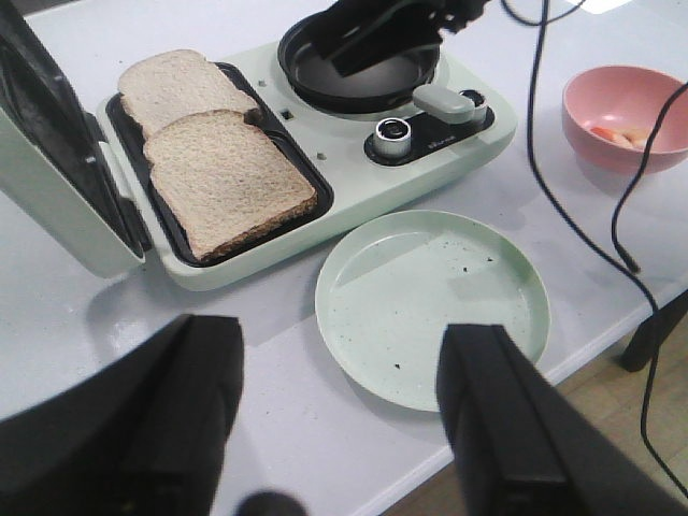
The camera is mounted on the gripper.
Estimate how far from the lens the surface at (627, 492) is.
Answer: 0.069m
what is distance of the surface at (3, 289) to the camera
Answer: 0.464m
When you look at this photo, can you tell me which of the two, the surface at (79, 352) or the surface at (485, 401), is positioned farther away from the camera that took it?
Answer: the surface at (79, 352)
How far does the surface at (556, 243) sit from the surface at (3, 289)?
Answer: 0.488m
Tell me: the surface at (556, 243) or the surface at (436, 340), which is nearer the camera?
Answer: the surface at (436, 340)
